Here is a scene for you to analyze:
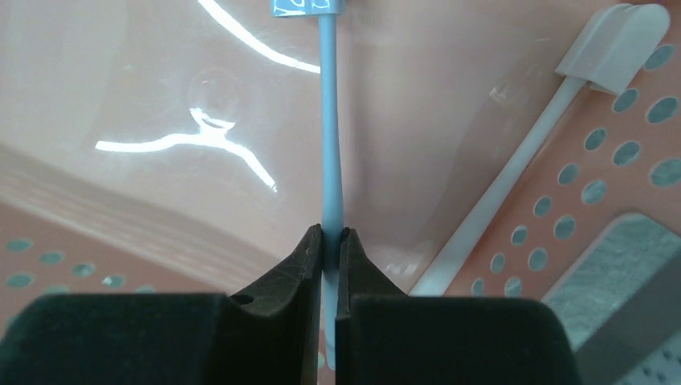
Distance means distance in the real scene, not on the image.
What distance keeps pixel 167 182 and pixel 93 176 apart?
0.036 meters

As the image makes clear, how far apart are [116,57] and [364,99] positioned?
103mm

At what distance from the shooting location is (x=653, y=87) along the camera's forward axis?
0.346 feet

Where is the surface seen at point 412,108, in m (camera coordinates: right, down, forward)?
(0.026, -0.033, 0.141)

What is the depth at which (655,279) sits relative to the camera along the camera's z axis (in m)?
0.086

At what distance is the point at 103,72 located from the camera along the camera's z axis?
0.472 feet

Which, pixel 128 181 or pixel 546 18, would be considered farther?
pixel 128 181

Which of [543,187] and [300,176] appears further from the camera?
[300,176]

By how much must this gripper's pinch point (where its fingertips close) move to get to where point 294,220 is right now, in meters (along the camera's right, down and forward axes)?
(-0.019, -0.004, 0.017)

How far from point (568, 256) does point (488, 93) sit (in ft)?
0.217

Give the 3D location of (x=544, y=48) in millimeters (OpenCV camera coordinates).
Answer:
(73, -53, 128)

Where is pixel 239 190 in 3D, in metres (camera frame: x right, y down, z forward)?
(-0.050, 0.000, 0.161)

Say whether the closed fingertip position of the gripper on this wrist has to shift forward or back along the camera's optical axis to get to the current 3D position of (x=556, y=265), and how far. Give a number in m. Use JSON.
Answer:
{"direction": "back", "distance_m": 0.033}

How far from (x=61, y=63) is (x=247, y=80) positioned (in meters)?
0.079

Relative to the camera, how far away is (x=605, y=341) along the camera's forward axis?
0.093 meters

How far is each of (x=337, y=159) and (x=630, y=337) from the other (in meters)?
0.099

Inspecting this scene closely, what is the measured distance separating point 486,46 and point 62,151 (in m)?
0.190

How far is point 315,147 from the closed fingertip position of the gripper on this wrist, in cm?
3.8

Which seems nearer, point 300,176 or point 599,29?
point 599,29

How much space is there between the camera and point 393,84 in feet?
0.451

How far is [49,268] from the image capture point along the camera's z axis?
0.503 ft

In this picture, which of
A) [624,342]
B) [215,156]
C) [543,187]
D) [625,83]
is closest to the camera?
[624,342]

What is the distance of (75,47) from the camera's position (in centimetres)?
14.1

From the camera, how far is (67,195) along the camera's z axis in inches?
6.65

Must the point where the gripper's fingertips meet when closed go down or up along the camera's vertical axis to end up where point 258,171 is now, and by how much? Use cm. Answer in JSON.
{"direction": "up", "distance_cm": 2.8}

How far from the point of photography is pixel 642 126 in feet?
0.342

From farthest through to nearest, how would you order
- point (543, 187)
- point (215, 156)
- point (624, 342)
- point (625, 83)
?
point (215, 156), point (543, 187), point (625, 83), point (624, 342)
